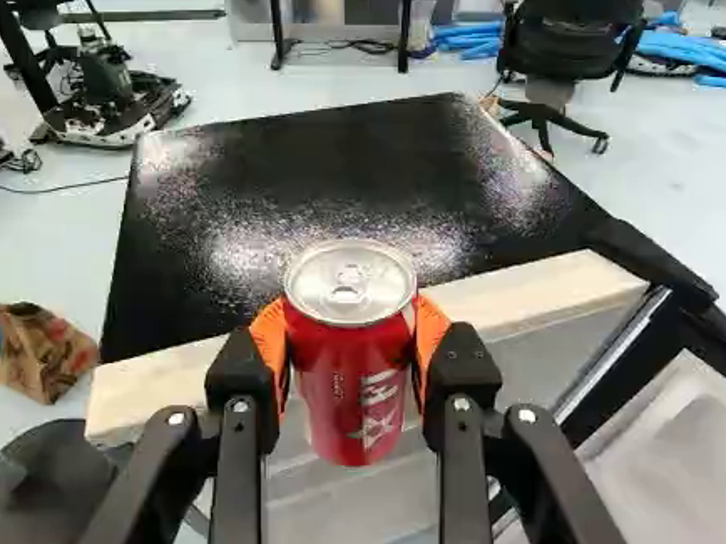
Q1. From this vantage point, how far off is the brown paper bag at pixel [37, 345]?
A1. 0.933 m or so.

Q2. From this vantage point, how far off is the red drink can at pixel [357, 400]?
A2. 0.176 m or so.

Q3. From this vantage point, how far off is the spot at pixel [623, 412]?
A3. 0.402 m or so.

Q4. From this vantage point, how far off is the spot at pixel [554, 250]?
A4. 0.367 m or so.

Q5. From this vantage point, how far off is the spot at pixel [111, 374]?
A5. 0.275 m or so.

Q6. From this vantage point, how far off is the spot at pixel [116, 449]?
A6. 0.257 m or so.

